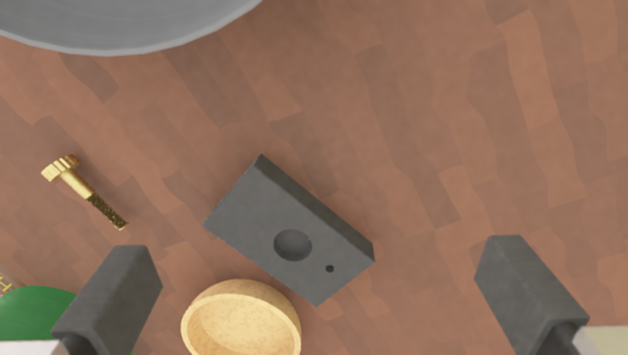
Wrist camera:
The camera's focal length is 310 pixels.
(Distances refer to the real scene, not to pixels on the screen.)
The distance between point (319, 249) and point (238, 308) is 7.0cm.
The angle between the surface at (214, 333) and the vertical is 90 degrees.
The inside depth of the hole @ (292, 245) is 0.5cm.
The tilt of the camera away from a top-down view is 25 degrees.
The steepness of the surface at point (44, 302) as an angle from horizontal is 90 degrees.
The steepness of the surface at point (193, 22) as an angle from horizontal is 62 degrees.
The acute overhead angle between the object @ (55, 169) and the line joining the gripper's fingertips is 56 degrees.
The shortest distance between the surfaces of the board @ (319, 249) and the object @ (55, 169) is 4.2cm.
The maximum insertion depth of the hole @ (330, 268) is 0.4cm.
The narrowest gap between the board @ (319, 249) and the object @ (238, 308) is 1.4cm.
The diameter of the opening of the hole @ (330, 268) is 0.4cm.
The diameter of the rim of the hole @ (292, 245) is 1.8cm.
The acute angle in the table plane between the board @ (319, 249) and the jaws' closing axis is 42 degrees.
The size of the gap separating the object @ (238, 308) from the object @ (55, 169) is 5.2cm.
